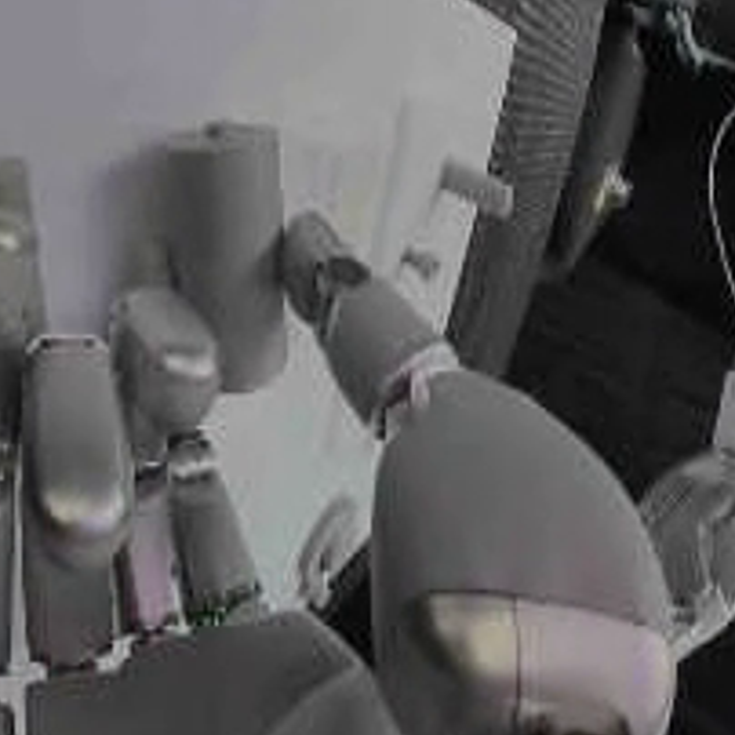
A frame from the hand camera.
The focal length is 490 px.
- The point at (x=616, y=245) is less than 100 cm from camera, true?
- No
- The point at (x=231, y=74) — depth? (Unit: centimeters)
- Approximately 13.6 cm
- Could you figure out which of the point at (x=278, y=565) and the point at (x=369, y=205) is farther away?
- The point at (x=278, y=565)
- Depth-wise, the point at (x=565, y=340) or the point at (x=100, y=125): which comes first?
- The point at (x=100, y=125)
